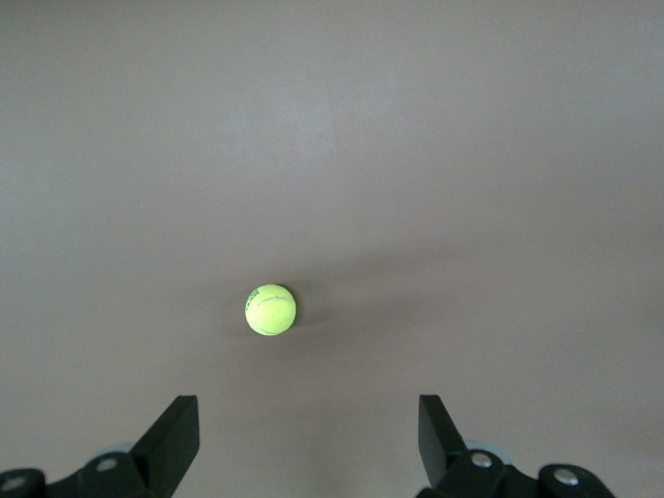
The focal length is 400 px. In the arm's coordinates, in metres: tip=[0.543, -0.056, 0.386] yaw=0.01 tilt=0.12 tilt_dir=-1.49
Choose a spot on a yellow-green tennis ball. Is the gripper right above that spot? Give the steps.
Yellow-green tennis ball: pixel (271, 303)
Going straight down, the gripper lands at: (325, 240)
Offset right in the picture ≈ -0.068 m
Offset up in the picture ≈ -0.067 m
Picture right, in the arm's axes = (cos(yaw), sin(yaw)) = (cos(0.01), sin(0.01)) = (1.000, 0.010)
Picture up, in the arm's axes = (-sin(yaw), cos(yaw)) = (-0.010, 1.000)
Move = offset right × picture right + offset up × picture up = -0.068 × (1.000, 0.010) + (-0.067) × (-0.010, 1.000) = (-0.067, -0.068) m
Goal = tip + move = (0.543, -0.056) + (-0.067, -0.068) = (0.476, -0.124) m
Distance to move = √((-0.067)² + (-0.068)²) = 0.095 m
Lined up (within 0.02 m)? 0.095 ≥ 0.02, so no
